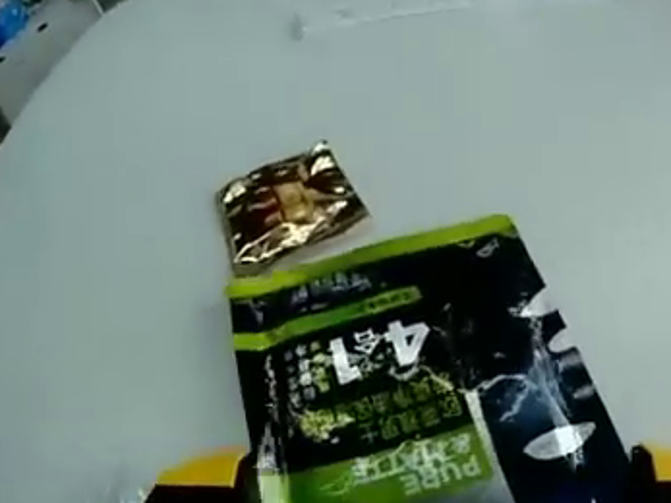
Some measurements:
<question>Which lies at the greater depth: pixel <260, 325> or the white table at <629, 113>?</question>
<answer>the white table at <629, 113></answer>
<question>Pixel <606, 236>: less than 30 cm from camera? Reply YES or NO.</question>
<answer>YES</answer>
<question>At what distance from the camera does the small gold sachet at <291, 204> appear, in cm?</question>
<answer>~19.5 cm</answer>
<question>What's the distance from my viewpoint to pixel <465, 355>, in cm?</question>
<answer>~13.1 cm</answer>
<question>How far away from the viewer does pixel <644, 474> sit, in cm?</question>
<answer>~6.7 cm</answer>
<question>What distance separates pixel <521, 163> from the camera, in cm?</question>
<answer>~17.9 cm</answer>
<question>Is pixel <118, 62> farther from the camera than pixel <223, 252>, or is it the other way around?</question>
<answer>pixel <118, 62></answer>
